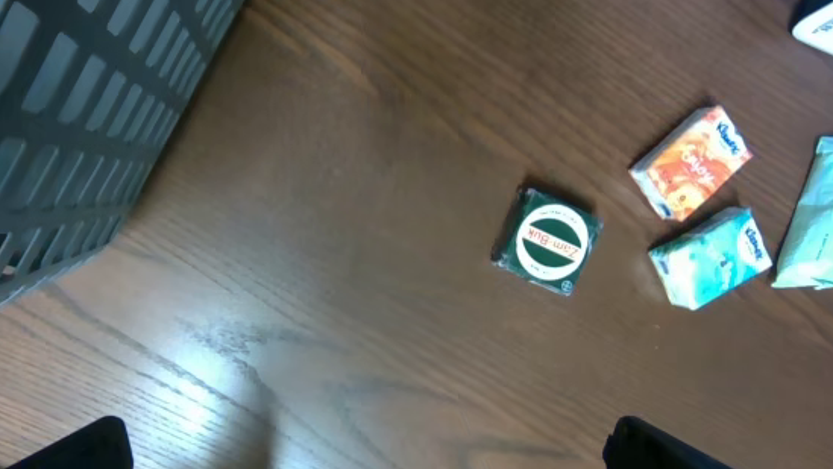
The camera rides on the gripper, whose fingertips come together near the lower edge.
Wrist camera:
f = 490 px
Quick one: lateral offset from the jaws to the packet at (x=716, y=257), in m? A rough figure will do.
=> Right 0.26 m
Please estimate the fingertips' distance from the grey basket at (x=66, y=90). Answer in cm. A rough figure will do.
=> 16 cm
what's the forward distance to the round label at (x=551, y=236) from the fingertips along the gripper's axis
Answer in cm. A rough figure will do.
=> 27 cm
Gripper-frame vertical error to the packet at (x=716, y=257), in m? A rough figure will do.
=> Down 0.08 m
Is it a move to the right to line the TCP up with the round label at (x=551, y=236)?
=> Yes
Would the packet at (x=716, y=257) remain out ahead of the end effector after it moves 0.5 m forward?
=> No
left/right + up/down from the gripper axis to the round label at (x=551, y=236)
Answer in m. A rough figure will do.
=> Right 0.14 m, down 0.06 m
